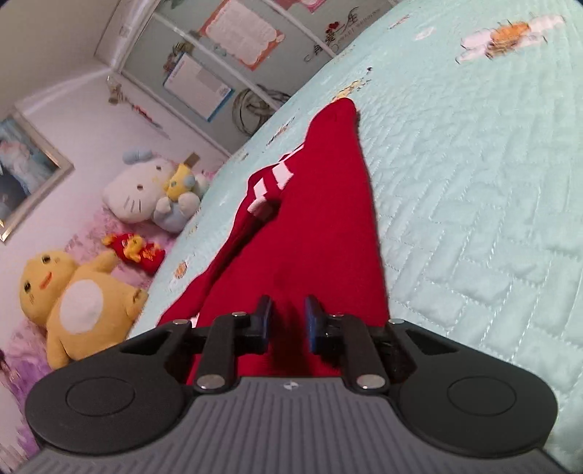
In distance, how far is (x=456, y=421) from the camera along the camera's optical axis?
43 millimetres

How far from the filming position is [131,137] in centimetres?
182.3

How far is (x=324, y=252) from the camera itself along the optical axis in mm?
169

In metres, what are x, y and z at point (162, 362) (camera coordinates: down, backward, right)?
(0.033, -0.061, -0.035)

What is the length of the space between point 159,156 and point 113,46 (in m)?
1.700

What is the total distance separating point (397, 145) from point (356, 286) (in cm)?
14.6

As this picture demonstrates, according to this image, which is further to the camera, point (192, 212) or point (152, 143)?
point (152, 143)

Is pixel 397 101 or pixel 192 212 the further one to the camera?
pixel 192 212

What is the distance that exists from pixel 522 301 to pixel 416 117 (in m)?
0.203

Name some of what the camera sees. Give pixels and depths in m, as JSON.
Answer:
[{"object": "white cat plush", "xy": [145, 190], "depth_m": 1.297}, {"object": "yellow plush", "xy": [72, 292], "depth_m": 0.795}]

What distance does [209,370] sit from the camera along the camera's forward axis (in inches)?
2.44

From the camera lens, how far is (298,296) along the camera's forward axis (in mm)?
156

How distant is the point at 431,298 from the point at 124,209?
4.886 feet

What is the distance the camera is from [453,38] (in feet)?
0.823

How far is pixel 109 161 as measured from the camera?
1595mm

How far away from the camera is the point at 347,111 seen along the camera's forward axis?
0.339 metres

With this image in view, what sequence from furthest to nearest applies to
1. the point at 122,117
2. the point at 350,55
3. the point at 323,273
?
the point at 122,117
the point at 350,55
the point at 323,273

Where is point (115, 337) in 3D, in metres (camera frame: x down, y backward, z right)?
(0.372, -0.816, -0.671)
